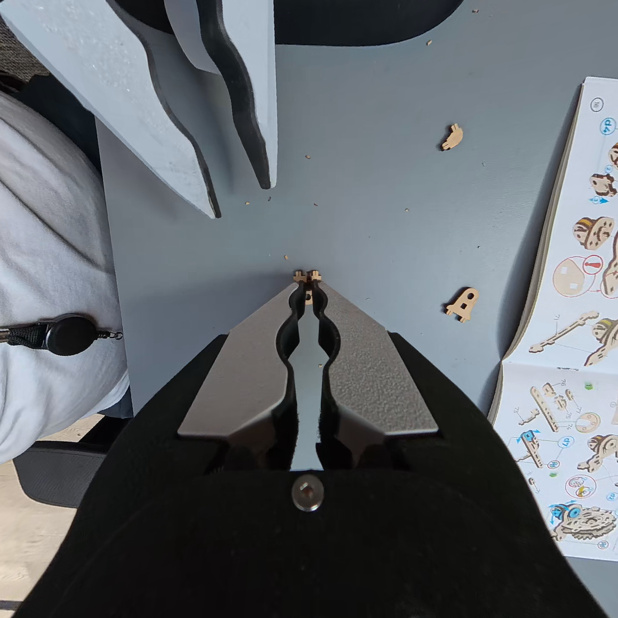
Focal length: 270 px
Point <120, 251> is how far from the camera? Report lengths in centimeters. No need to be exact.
The depth is 16 cm.
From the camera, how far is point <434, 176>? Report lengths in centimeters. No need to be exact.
It's 14 cm away.
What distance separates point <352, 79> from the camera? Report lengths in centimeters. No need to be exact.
Roughly 13 cm.
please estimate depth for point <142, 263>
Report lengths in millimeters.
Roughly 162 mm from the viewpoint.
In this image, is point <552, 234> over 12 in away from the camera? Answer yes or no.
No
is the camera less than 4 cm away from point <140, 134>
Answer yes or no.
No
